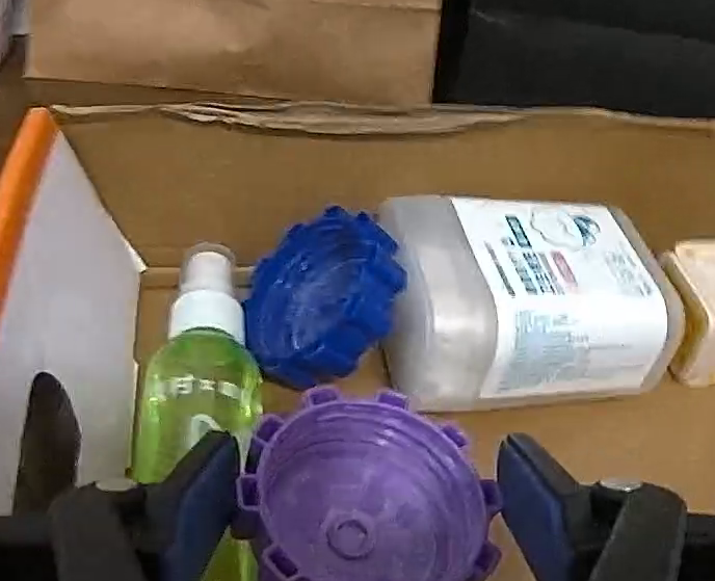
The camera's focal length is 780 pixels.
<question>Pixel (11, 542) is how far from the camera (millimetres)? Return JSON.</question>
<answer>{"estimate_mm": 93}</answer>
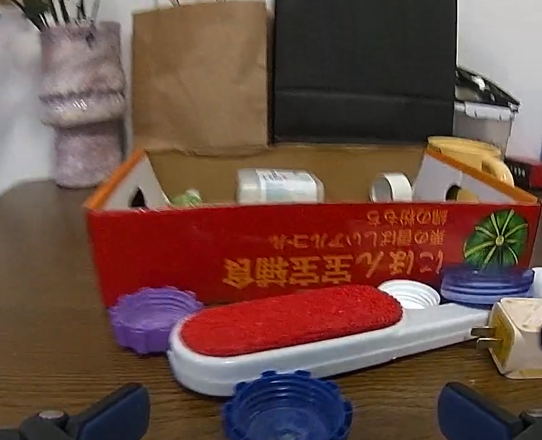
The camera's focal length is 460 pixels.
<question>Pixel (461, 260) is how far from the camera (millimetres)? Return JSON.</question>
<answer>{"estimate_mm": 312}</answer>
